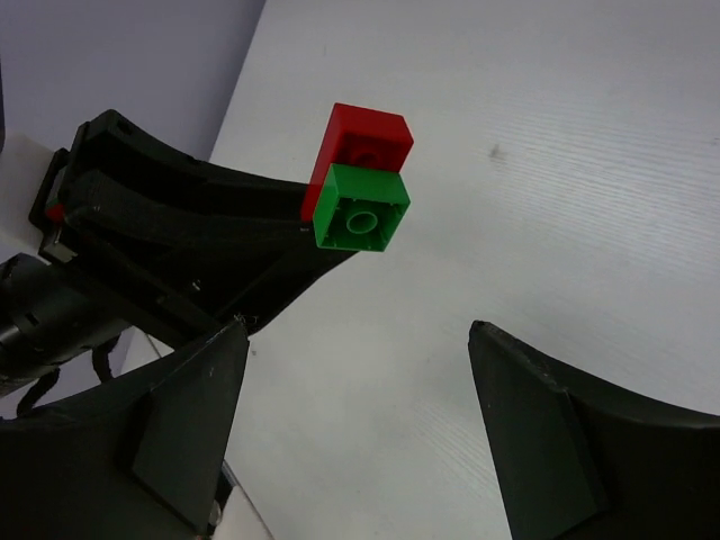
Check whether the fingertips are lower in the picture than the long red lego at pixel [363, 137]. Yes.
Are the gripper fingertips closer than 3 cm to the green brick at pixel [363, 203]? No.
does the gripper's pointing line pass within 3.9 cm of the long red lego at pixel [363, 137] Yes.
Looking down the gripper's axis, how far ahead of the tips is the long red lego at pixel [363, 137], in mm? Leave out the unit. 71
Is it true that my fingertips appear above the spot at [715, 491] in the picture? Yes.
